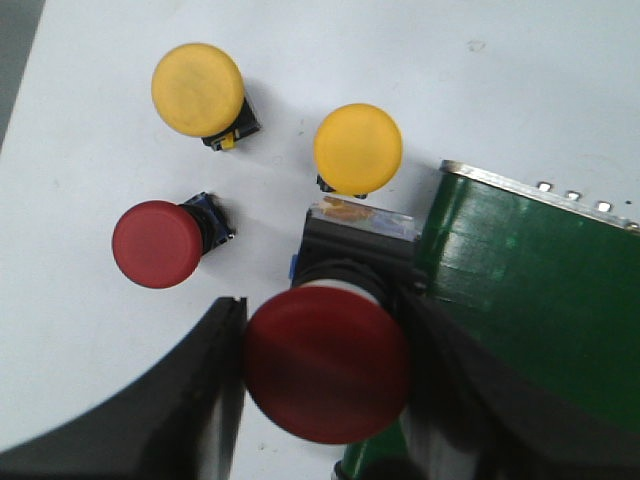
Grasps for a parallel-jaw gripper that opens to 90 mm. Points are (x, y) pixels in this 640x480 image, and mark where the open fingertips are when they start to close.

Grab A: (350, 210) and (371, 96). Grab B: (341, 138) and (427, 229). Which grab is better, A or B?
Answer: A

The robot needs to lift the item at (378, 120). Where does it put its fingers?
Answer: [[312, 104], [394, 200]]

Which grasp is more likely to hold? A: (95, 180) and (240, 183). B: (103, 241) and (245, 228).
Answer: B

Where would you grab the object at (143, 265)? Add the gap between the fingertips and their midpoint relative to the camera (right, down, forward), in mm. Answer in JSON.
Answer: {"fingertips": [[150, 179], [199, 295]], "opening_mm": 62, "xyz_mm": [-72, 10, 243]}

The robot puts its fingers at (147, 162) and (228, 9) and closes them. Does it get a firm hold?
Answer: Yes

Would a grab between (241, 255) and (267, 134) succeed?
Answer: No

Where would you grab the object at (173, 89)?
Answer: [[175, 153], [247, 45]]

